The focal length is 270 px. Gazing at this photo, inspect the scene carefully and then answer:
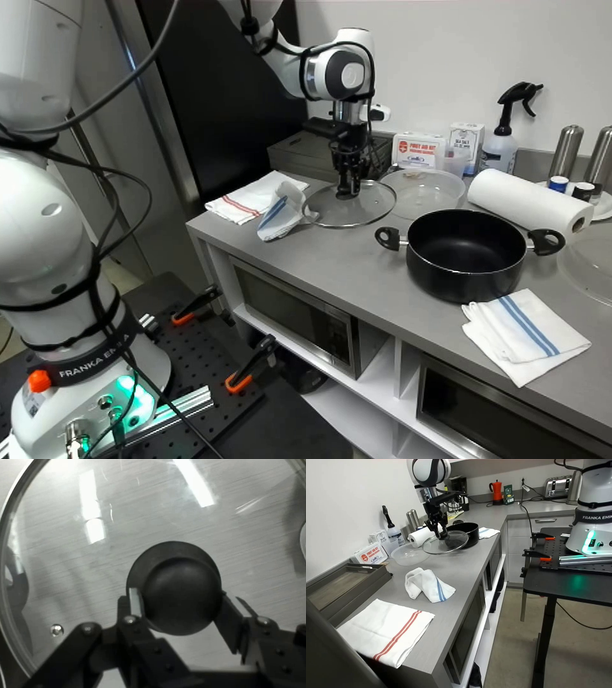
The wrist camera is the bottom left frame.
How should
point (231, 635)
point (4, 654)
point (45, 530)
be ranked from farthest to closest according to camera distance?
point (45, 530)
point (4, 654)
point (231, 635)

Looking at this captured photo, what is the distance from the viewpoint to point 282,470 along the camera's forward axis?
320mm

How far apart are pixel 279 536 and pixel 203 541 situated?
0.088m

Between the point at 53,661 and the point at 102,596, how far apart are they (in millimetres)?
248

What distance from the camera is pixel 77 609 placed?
1.119 feet

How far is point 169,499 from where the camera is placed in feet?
1.055

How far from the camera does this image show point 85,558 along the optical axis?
32.9cm

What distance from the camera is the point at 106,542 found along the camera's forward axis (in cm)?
32.7

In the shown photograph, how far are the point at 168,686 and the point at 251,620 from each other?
0.220 ft

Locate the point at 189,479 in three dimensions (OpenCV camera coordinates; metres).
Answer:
(0.041, -0.108, 0.318)

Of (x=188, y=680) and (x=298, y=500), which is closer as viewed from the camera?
(x=188, y=680)

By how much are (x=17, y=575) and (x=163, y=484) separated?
0.644 feet

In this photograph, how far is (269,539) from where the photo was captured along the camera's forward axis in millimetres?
335

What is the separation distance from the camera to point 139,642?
0.338 feet

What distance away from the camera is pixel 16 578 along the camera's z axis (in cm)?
19.6

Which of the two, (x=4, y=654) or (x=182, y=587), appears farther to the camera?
(x=4, y=654)

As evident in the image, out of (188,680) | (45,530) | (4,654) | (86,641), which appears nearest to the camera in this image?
(188,680)

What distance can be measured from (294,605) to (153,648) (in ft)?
1.000

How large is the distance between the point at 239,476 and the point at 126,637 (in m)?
0.272

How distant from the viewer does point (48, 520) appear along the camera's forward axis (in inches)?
12.09

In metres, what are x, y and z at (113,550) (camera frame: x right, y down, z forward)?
(-0.049, -0.028, 0.330)

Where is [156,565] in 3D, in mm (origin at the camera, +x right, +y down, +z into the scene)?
(2, -5, 155)

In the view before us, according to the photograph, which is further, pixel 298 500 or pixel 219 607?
pixel 298 500
